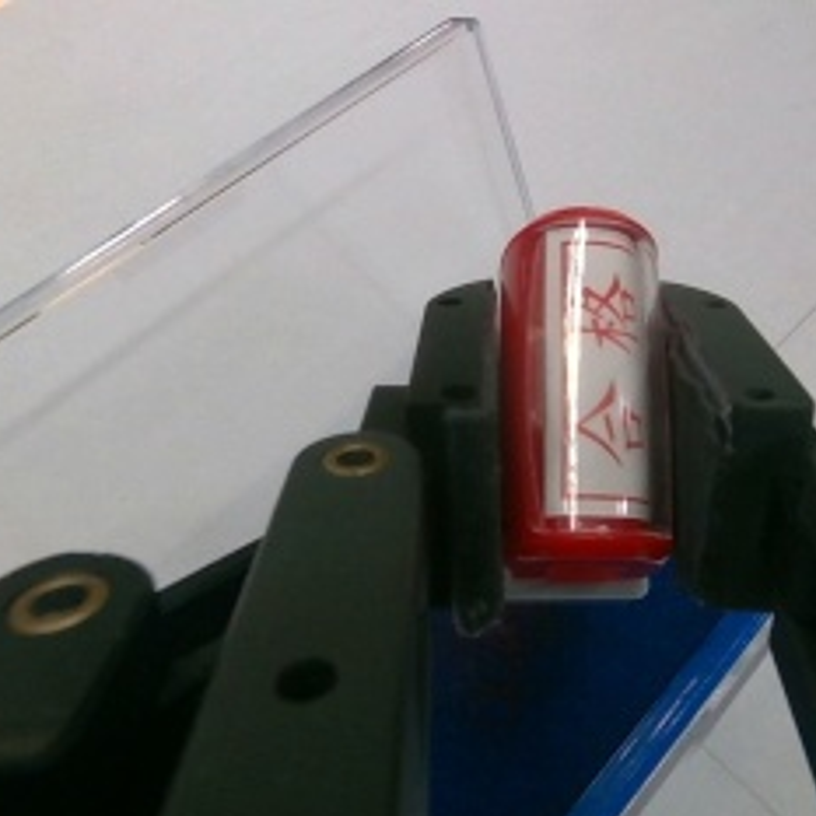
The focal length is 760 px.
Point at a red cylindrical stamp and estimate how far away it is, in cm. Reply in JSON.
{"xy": [579, 411], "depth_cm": 9.8}
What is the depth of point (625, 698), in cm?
16.1
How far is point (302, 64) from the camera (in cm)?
27.1
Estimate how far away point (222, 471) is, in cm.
19.8
